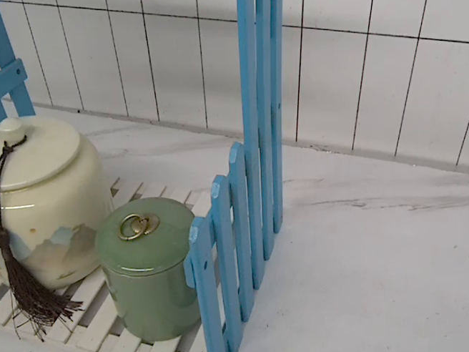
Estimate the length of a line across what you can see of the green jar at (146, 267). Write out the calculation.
Real span ≈ 11.2 cm
Edges: (142, 198), (151, 341)
Span in the image = √((151 − 142)² + (341 − 198)²) = 143 px
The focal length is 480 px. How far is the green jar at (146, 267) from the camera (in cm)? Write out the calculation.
Distance from the camera = focal length × real span ÷ span in the image = 480 × 11.2 ÷ 143 = 37.6 cm
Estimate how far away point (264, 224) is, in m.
0.455
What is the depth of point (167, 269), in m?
0.353
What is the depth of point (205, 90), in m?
0.680
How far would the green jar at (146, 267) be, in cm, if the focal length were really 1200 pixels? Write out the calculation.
Distance from the camera = focal length × real span ÷ span in the image = 1200 × 11.2 ÷ 143 = 94.0 cm
